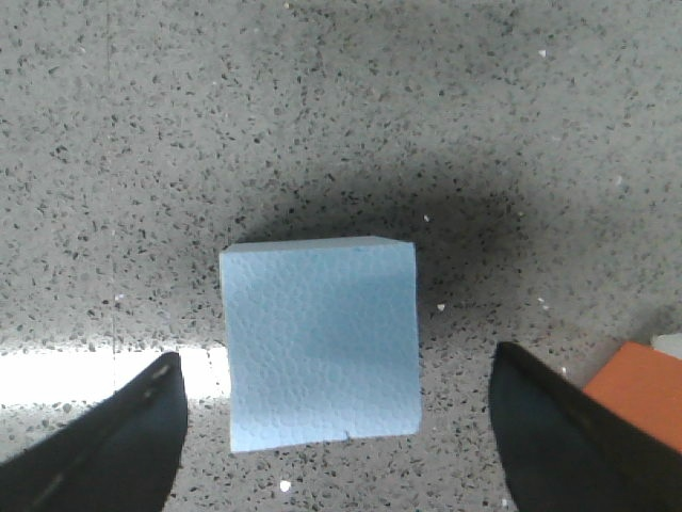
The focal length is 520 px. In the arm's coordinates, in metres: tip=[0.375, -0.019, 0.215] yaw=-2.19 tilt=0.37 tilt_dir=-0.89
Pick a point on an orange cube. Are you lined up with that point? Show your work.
Orange cube: at (637, 395)
Going straight down, the gripper lands at: (335, 349)
Error right in the picture ≈ 0.121 m
Error up in the picture ≈ -0.030 m
Picture right, in the arm's axes = (cos(yaw), sin(yaw)) = (cos(-2.19), sin(-2.19)) = (-0.580, -0.814)
Picture up, in the arm's axes = (-sin(yaw), cos(yaw)) = (0.814, -0.580)
Move = error right × picture right + error up × picture up = 0.121 × (-0.580, -0.814) + (-0.030) × (0.814, -0.580) = (-0.095, -0.081) m
Target = tip + move = (0.375, -0.019) + (-0.095, -0.081) = (0.280, -0.100) m
Length of the move = √((-0.095)² + (-0.081)²) = 0.125 m
Lined up (within 0.02 m)? 0.125 ≥ 0.02, so no
